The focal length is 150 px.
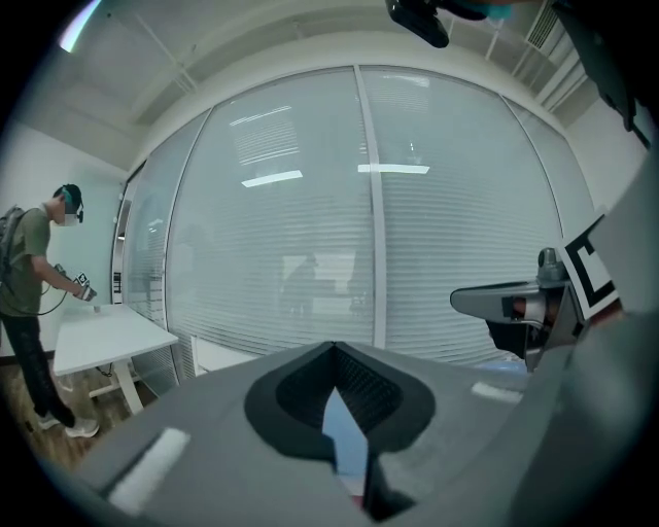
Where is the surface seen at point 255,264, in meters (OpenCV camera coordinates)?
(-0.265, -0.006, 0.514)

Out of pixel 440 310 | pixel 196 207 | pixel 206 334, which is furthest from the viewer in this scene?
pixel 196 207

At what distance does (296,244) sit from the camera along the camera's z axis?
19.54 inches

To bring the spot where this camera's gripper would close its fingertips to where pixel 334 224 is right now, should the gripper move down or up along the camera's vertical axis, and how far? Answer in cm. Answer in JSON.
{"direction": "up", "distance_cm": 18.3}

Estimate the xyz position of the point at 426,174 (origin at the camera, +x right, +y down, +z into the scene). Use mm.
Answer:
(332, -319, 447)

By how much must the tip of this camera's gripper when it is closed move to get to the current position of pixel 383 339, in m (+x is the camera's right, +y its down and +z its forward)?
(0.146, 0.165, 0.313)

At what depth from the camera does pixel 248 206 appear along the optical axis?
1.755 feet

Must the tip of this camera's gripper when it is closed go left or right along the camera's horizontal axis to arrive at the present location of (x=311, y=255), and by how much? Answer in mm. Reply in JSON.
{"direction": "left", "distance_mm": 71}

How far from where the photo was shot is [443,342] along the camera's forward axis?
408 mm

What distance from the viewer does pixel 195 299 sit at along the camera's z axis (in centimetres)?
55.1

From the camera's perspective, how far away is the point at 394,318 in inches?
17.23

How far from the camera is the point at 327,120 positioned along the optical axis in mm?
514

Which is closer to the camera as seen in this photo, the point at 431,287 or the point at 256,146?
the point at 431,287

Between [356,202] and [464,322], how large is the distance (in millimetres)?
535

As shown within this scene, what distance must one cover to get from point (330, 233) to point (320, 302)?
21.8 cm

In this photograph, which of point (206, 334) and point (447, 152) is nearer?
point (447, 152)

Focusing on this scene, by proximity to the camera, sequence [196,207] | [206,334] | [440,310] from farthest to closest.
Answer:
[196,207] > [206,334] > [440,310]

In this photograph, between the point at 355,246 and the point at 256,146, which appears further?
the point at 256,146

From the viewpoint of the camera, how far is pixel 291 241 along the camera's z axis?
19.65 inches

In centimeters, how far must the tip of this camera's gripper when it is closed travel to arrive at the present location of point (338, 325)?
37.5

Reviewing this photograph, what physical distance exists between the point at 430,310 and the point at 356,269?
0.267m

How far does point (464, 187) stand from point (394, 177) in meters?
0.269

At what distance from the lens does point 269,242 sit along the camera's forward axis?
511 millimetres

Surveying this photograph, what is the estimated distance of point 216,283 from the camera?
1.758 feet

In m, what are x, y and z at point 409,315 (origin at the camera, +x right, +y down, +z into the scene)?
(0.236, 0.152, 0.432)

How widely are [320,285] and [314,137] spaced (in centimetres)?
57.8

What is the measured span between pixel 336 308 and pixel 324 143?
60.3 cm
